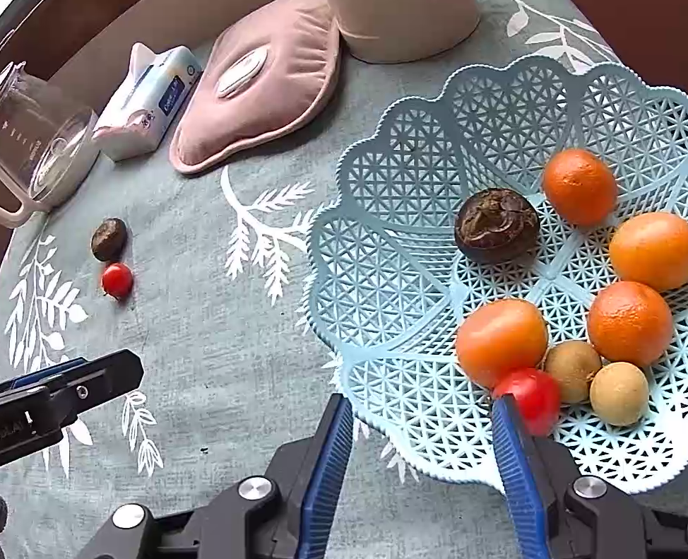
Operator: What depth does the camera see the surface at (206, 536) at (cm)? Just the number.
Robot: 6.6
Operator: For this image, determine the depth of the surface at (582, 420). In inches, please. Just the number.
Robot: 6.2
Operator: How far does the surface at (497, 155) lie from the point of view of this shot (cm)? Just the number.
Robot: 22.8
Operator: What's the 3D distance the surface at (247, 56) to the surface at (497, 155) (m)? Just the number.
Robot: 0.248
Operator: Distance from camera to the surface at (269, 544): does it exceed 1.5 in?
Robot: Yes.
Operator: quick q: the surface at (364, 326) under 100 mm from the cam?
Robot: No.
